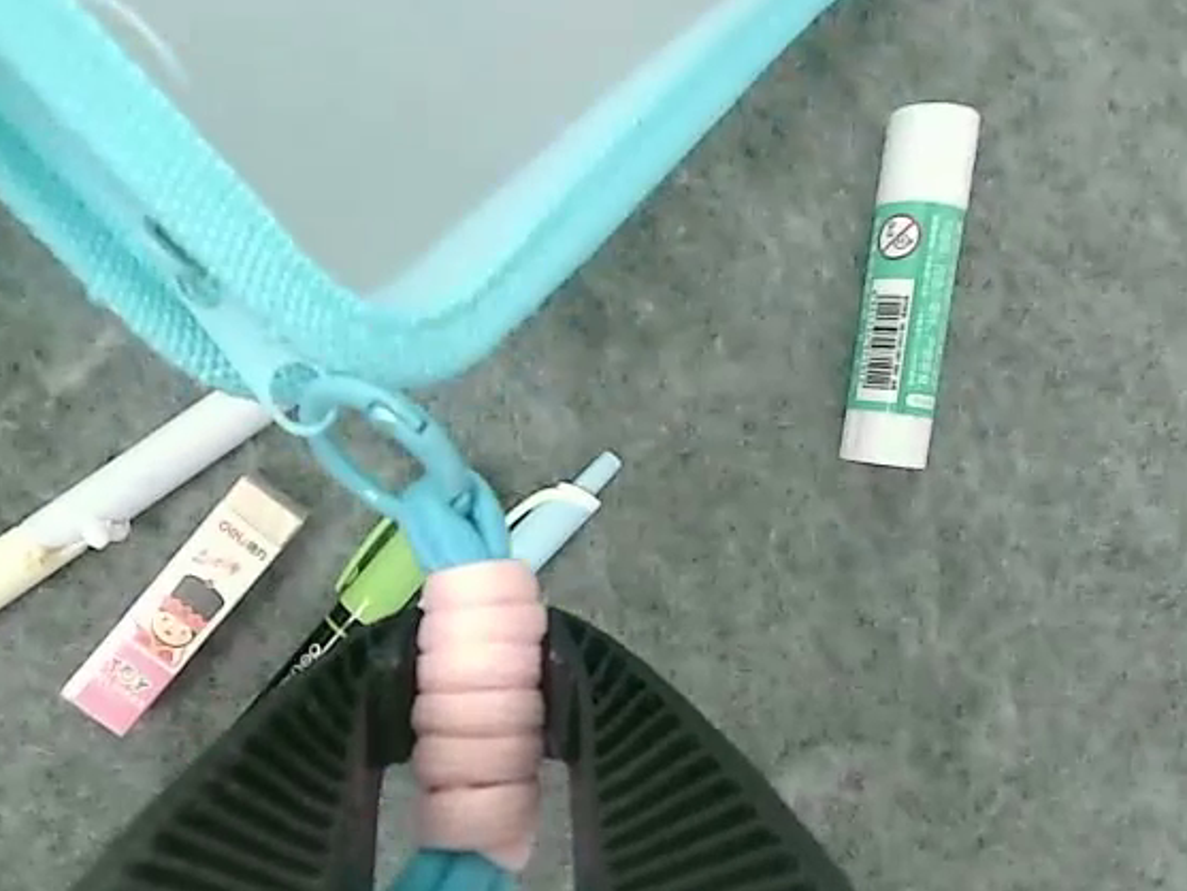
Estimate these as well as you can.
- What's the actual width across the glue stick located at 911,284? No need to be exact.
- Close to 20 mm.
